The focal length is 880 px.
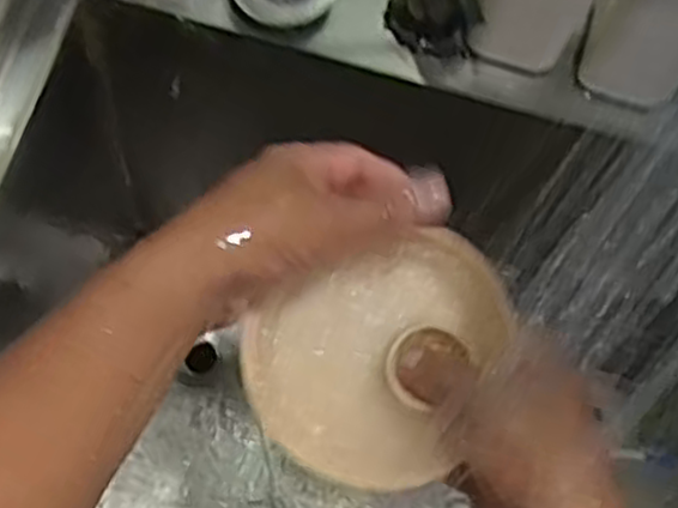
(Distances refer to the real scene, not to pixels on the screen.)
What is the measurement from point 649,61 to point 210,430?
0.524 meters

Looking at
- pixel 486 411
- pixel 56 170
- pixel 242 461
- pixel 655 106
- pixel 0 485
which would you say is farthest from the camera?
pixel 242 461

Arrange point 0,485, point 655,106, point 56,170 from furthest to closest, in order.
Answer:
1. point 56,170
2. point 655,106
3. point 0,485

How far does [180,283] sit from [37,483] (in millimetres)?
98

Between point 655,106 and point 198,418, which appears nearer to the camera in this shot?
point 655,106

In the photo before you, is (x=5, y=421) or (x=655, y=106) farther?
(x=655, y=106)

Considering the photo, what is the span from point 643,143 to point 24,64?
1.279 feet

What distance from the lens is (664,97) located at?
0.562 m

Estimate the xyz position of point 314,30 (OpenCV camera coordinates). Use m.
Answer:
(-0.017, -0.144, 0.584)

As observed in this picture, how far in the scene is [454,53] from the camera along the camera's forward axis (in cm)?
59.2

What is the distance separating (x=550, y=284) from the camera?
1.976ft

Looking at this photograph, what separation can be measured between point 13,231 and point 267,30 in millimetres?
235

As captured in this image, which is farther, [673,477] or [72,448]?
[673,477]

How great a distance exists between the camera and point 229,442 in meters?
0.861

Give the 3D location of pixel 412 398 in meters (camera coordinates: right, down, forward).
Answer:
(0.034, 0.068, 0.415)

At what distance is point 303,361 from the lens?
1.417ft

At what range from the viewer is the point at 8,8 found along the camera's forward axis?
550mm

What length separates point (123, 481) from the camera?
32.57 inches

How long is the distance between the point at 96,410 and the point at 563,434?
0.616ft

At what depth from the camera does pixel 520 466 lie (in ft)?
1.208

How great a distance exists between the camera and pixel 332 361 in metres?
0.434

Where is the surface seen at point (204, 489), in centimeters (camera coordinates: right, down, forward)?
(-13.1, 23.0, 83.8)

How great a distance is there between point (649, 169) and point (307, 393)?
28.3 cm
